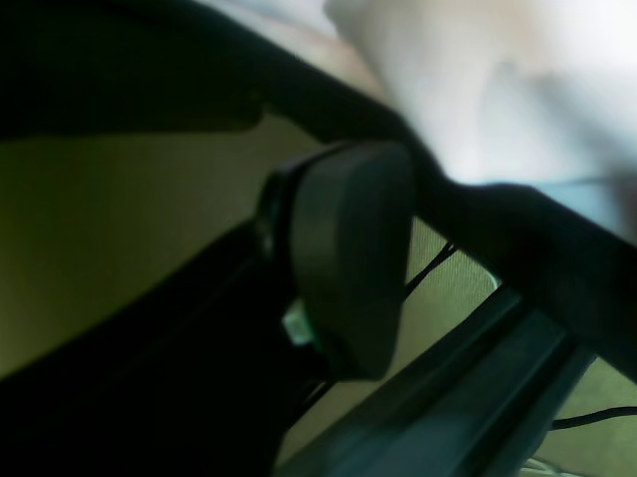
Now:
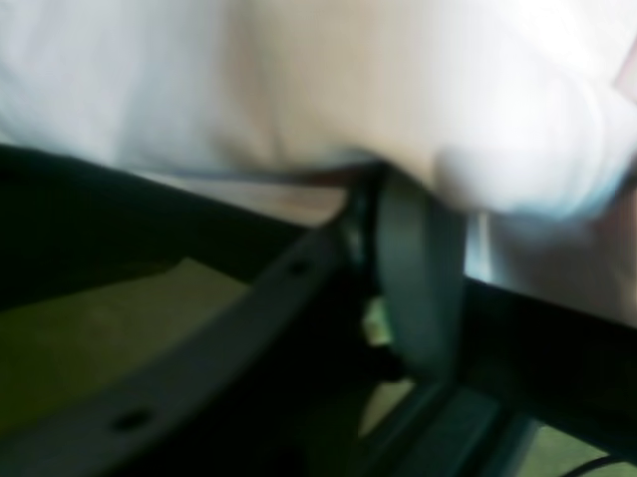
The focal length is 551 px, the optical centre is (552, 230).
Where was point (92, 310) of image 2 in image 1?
[171, 153]
